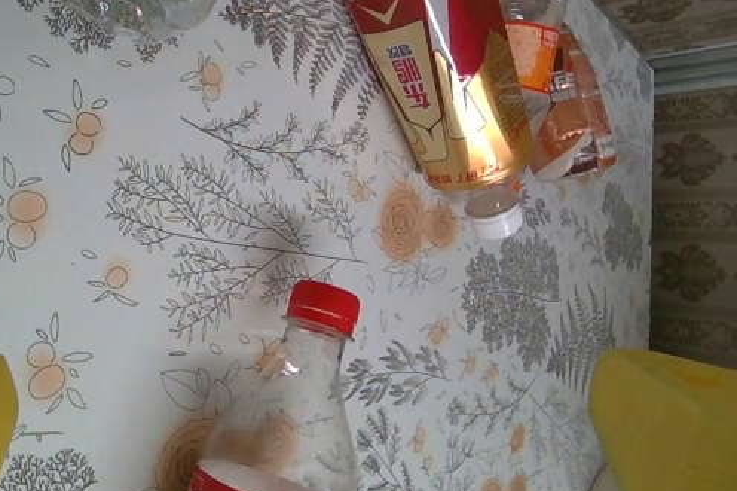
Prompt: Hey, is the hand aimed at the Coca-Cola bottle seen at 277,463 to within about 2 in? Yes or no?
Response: no

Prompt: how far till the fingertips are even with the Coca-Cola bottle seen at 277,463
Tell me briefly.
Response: 2.9 in from the fingertips.

